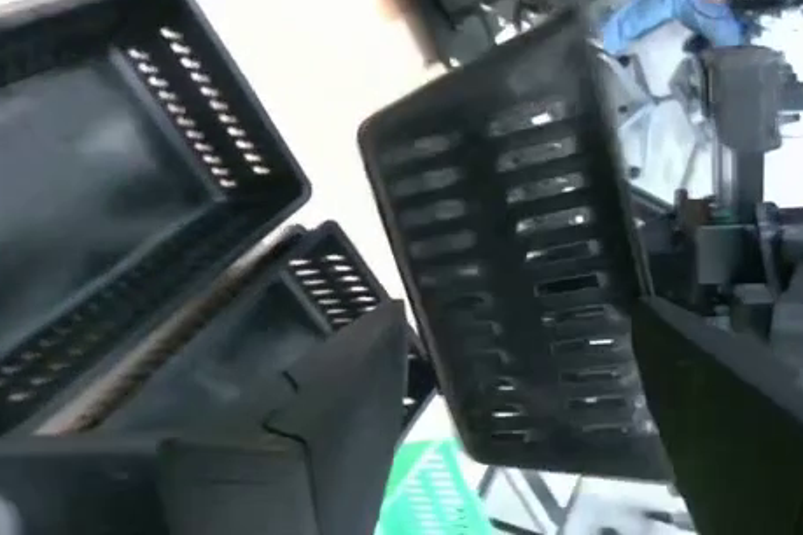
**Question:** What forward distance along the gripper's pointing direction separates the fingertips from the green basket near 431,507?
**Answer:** about 7.6 inches

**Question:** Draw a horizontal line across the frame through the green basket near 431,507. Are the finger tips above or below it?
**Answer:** above

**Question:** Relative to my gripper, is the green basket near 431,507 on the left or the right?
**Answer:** left

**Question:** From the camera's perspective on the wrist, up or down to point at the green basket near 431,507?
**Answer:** down

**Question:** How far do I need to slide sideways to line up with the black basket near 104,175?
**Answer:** left 7.0 inches

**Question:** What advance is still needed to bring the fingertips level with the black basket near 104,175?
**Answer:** about 6.0 inches

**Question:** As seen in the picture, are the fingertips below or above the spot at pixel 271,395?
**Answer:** above

